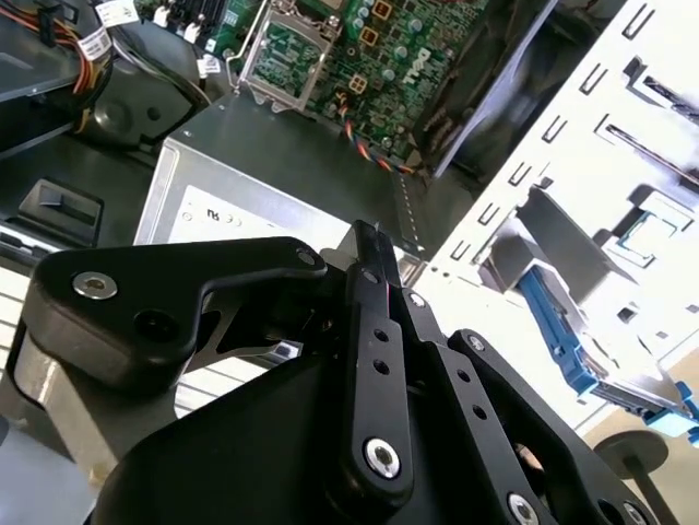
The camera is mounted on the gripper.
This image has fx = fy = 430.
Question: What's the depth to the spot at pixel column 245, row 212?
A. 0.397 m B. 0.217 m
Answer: B

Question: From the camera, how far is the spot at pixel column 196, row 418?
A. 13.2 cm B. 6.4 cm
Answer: B

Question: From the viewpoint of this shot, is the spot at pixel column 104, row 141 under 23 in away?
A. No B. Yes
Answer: B

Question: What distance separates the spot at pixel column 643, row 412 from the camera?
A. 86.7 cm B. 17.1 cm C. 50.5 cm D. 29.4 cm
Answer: D

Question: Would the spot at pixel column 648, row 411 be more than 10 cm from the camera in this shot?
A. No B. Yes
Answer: B

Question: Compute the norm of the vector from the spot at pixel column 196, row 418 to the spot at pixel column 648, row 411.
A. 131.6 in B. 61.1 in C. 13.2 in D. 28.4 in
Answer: C

